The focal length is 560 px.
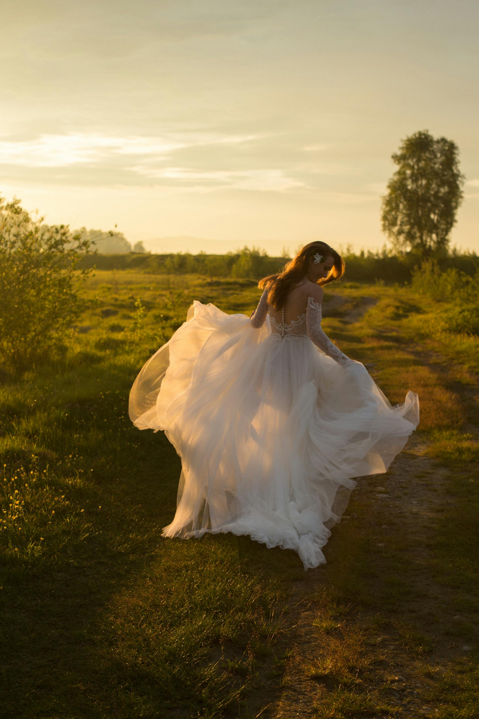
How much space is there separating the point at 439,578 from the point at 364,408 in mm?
1914

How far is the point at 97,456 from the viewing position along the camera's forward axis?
293 inches

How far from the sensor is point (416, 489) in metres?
7.08

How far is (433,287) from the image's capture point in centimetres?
2936

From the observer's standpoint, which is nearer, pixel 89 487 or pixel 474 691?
pixel 474 691

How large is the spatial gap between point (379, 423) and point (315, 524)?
123 cm

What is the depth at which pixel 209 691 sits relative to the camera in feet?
11.9

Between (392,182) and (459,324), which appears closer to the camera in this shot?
(459,324)

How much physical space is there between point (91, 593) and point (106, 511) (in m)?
1.51

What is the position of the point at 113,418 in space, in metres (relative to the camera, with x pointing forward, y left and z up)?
(8.67, 1.94, -0.90)

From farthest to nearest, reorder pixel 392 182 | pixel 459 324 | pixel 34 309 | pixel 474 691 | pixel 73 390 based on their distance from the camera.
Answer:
pixel 392 182 > pixel 459 324 > pixel 34 309 > pixel 73 390 > pixel 474 691

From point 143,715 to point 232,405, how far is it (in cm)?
344

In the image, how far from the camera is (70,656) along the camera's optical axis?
12.8 feet

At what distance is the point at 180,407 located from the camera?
6430mm

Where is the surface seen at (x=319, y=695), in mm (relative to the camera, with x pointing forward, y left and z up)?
(3590, -512, -2137)

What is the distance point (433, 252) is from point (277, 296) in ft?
157

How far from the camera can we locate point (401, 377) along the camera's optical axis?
12.5m

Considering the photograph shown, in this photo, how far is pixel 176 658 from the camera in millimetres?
3885

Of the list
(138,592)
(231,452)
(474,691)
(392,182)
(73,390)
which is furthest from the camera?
(392,182)

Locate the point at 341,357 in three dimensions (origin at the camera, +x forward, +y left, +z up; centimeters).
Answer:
(648, -117, 3)

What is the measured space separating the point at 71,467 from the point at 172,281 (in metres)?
29.2

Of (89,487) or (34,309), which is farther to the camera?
(34,309)

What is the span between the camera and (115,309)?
70.2 feet
